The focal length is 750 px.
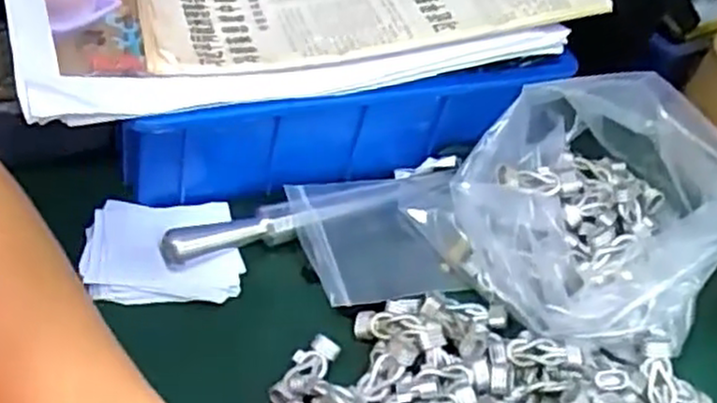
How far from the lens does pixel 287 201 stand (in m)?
0.44

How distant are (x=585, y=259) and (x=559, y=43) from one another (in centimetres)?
12.5

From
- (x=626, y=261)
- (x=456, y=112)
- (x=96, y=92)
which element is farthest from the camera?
(x=456, y=112)

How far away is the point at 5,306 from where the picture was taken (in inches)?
10.64

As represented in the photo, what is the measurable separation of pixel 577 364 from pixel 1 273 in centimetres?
28.6

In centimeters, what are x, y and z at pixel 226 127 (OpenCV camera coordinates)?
(-7.4, -4.1, 41.3)

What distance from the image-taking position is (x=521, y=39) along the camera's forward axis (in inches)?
17.45

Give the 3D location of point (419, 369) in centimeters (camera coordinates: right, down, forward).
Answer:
(2.9, 8.2, 37.7)

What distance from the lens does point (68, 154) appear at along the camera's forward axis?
44.8 cm

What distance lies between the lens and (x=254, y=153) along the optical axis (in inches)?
17.37

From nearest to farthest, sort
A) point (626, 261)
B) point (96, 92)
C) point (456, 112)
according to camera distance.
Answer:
point (96, 92) → point (626, 261) → point (456, 112)

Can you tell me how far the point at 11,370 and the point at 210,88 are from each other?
18.7 centimetres

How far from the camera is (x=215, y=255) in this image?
0.41 meters

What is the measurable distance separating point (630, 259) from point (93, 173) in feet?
1.02

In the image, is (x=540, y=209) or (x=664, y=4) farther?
(x=664, y=4)

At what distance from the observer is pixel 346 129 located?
44.9cm

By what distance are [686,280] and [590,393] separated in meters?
0.08

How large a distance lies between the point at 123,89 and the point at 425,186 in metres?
0.21

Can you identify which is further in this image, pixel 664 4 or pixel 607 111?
pixel 664 4

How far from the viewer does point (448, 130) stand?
49.0cm

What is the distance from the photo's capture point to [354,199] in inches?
18.25

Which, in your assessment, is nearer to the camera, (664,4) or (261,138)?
(261,138)

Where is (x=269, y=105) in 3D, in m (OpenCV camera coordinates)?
(-0.049, -0.053, 0.405)
